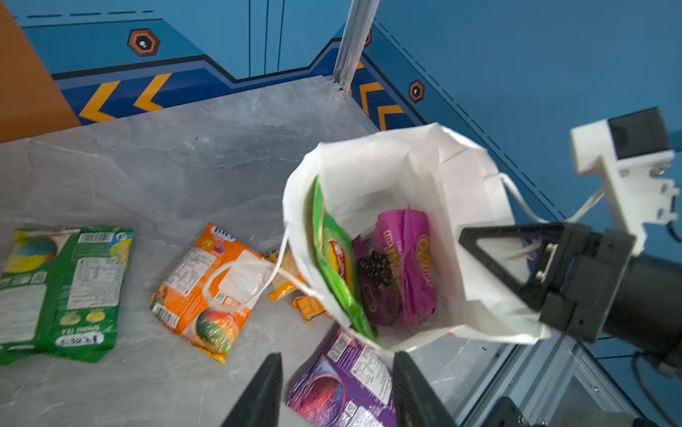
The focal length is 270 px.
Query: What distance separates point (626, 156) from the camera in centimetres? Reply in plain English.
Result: Along the camera's viewing axis, point (626, 156) is 18.5 cm out.
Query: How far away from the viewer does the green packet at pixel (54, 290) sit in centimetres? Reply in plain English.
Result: From the viewpoint of this photo, the green packet at pixel (54, 290) is 32.6 cm away.
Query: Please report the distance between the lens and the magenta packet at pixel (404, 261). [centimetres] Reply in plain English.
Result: Looking through the camera, the magenta packet at pixel (404, 261) is about 33.5 cm away.
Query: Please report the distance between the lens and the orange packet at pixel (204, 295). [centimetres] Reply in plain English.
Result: Relative to the camera, the orange packet at pixel (204, 295) sits at a depth of 36.0 cm.
